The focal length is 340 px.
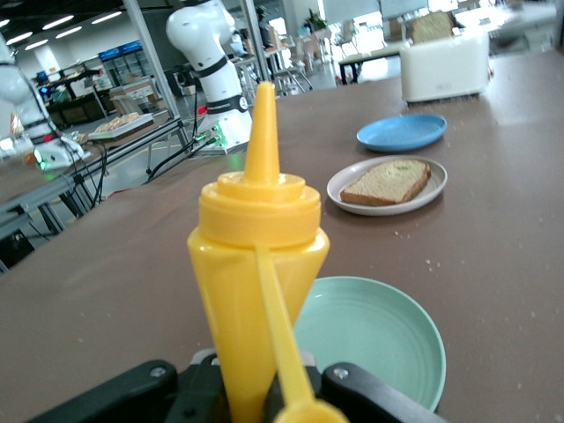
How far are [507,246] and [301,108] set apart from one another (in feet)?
3.426

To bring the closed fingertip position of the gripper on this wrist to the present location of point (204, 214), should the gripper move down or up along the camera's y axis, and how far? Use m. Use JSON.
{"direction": "up", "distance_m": 0.059}

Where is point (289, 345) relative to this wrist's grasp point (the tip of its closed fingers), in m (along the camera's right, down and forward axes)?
(0.012, -0.031, -0.091)

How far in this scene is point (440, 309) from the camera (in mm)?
352

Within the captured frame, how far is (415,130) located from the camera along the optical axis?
815mm

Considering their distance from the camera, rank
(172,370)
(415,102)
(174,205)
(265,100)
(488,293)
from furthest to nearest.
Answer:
1. (415,102)
2. (174,205)
3. (488,293)
4. (172,370)
5. (265,100)

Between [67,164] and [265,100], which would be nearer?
[265,100]

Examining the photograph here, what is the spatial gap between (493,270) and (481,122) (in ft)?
1.730

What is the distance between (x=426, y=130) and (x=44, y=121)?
5.024ft

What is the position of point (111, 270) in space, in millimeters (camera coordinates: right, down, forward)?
(-298, 99, 585)

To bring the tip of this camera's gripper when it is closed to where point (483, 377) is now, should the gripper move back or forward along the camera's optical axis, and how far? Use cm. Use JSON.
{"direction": "forward", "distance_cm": 11.8}

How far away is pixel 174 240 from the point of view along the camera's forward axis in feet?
2.062

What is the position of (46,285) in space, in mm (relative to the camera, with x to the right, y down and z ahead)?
(-416, 128, 590)

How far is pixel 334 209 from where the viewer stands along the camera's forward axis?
58.8 centimetres

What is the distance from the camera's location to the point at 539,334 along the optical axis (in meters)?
0.303

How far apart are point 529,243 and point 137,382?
453 mm

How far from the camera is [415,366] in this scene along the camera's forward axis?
295mm

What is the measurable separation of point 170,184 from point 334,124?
1.683ft

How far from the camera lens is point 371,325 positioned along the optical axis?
346mm

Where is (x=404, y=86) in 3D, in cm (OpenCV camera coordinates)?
(36.2, -38.2, 102.6)

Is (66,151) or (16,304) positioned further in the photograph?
(66,151)

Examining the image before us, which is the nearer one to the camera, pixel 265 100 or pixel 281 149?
pixel 265 100

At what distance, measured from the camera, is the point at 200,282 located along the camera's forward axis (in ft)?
0.302

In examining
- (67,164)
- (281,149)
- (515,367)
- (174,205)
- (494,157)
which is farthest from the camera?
(67,164)

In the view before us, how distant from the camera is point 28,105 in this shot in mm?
1408

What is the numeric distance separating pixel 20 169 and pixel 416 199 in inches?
76.75

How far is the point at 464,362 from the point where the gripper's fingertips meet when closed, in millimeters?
227
